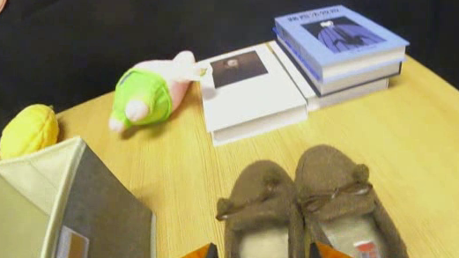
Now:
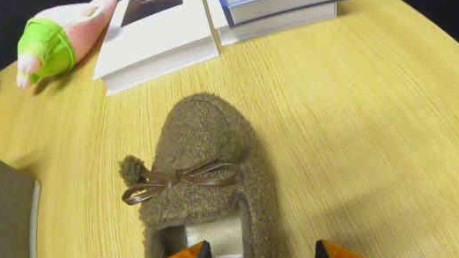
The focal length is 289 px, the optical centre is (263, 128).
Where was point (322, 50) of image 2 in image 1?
[384, 115]
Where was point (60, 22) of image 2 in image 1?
[164, 76]
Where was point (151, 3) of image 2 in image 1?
[235, 68]
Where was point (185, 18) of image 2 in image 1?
[277, 87]
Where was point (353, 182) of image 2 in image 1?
[421, 203]
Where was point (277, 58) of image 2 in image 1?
[354, 121]
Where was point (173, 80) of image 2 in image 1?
[275, 136]
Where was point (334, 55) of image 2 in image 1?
[393, 119]
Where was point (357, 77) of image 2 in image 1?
[412, 135]
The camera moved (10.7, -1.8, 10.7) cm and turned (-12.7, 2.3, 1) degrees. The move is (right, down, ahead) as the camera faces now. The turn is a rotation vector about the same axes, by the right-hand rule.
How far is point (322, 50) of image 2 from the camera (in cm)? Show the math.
Same point in image 1: (384, 115)
Lens distortion: too large to triangulate
Depth by eye ≈ 32.2 cm
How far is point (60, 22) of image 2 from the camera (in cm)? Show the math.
Same point in image 1: (164, 76)
Lens distortion: too large to triangulate
Depth by eye ≈ 32.1 cm
